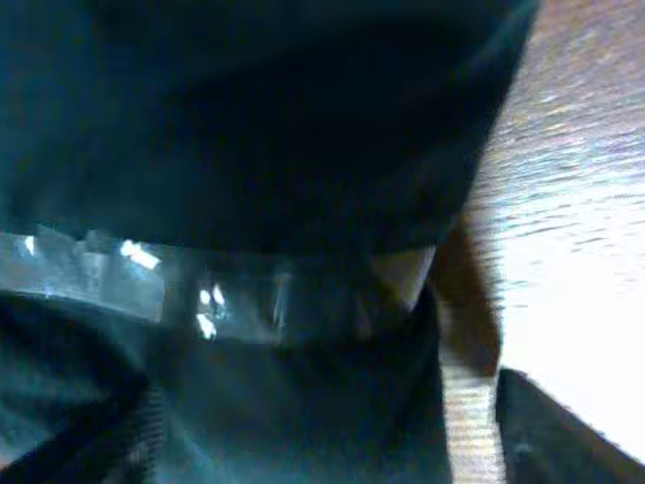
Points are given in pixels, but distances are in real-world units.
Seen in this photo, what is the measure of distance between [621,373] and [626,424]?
0.61 inches

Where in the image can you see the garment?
[218, 133]

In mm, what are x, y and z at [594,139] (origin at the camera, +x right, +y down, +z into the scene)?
(49, -19, 80)

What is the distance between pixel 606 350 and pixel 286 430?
0.071 metres

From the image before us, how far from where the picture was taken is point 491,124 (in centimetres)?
8.1

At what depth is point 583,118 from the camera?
7.9cm

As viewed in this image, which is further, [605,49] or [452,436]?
[452,436]

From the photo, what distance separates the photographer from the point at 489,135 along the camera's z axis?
8.2cm

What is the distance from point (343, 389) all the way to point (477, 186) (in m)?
0.047

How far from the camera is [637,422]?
10.3cm

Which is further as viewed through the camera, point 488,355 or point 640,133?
point 488,355

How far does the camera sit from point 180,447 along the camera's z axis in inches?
3.43

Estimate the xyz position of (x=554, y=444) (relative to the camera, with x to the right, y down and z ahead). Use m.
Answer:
(0.036, 0.031, 0.067)

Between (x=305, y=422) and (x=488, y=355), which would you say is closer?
(x=305, y=422)

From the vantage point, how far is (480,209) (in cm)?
8.8

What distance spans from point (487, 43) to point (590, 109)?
2.3cm

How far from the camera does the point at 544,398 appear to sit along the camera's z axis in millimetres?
80

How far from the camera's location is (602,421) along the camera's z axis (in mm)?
104
